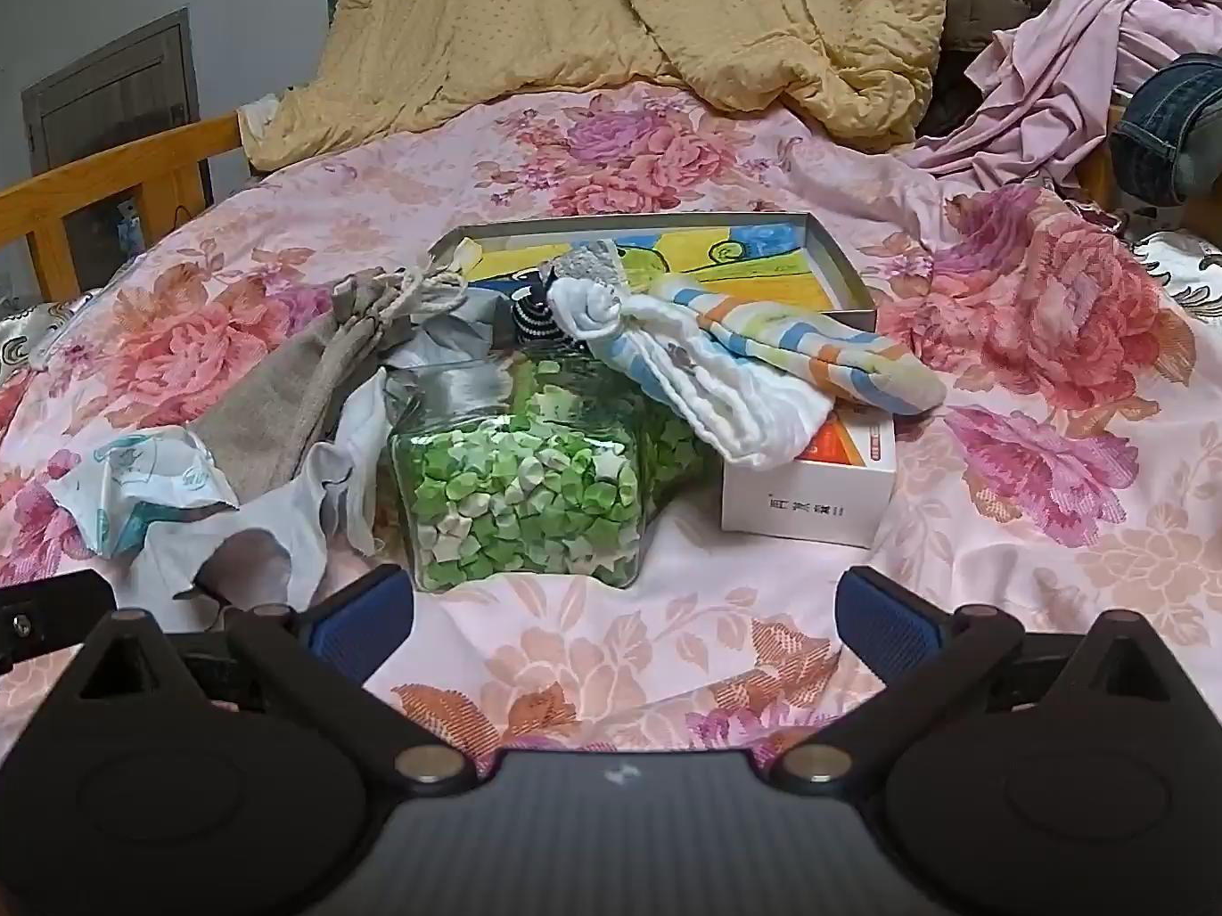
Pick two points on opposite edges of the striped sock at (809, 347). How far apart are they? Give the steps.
Real size ≈ 16.3 cm
Edges: (649, 290), (944, 396)
Size in pixels = sqrt((944 - 649)^2 + (396 - 290)^2) = 313 px
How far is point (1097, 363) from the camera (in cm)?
30.6
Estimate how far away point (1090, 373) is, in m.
0.311
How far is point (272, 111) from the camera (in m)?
0.849
